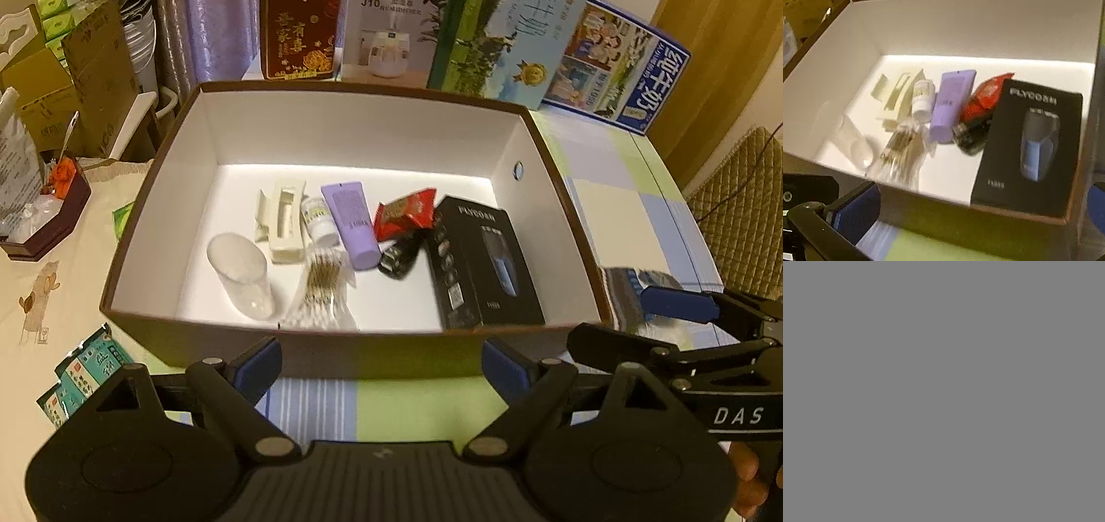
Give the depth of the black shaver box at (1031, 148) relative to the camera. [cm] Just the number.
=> 27.4
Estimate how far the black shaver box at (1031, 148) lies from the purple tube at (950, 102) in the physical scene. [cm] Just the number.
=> 13.1
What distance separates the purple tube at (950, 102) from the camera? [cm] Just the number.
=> 37.9
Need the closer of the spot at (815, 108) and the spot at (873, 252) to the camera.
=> spot at (873, 252)
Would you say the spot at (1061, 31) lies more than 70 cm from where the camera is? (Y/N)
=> N
